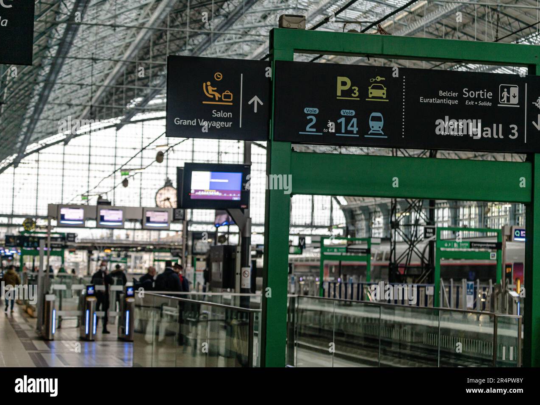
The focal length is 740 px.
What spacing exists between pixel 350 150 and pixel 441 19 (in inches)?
1175

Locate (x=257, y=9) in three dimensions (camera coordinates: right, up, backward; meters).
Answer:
(-0.49, 7.62, -29.28)

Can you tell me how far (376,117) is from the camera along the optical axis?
670cm

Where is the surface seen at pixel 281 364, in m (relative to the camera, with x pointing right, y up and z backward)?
(0.10, -1.43, -6.56)

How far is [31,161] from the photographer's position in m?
57.0

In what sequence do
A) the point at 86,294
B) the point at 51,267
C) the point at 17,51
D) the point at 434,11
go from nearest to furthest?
the point at 17,51
the point at 86,294
the point at 434,11
the point at 51,267

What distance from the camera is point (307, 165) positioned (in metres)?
6.70

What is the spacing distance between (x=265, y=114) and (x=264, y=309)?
1748 millimetres

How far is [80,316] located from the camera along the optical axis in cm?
1635

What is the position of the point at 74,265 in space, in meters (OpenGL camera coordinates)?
(-16.15, -5.24, -61.16)

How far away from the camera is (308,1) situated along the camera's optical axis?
93.7ft

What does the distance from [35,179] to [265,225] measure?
54.5 m

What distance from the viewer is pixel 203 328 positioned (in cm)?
766

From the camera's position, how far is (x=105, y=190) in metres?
59.6

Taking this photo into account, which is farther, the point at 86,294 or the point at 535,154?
the point at 86,294

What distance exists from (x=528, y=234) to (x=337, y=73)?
2366 mm

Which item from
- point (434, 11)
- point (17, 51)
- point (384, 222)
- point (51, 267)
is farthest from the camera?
point (384, 222)

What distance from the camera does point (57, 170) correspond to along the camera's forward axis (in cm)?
5798

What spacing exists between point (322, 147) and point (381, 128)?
5389cm

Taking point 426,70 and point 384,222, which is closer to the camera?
point 426,70

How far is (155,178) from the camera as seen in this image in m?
58.2

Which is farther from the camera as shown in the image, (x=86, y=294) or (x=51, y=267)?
(x=51, y=267)
